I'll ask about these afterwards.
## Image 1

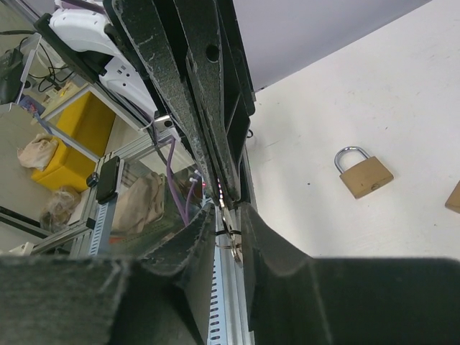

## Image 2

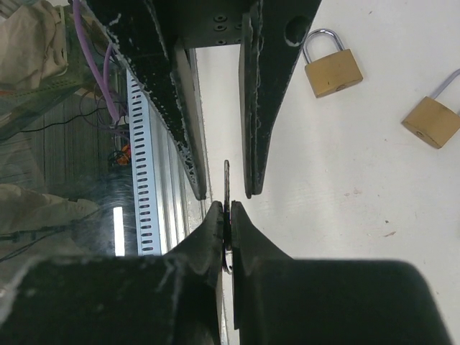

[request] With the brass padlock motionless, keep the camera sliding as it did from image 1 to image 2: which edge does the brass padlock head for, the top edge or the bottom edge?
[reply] the top edge
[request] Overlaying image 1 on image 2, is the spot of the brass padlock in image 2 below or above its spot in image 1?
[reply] above
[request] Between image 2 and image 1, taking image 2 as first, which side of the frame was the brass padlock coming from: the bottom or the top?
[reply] the top
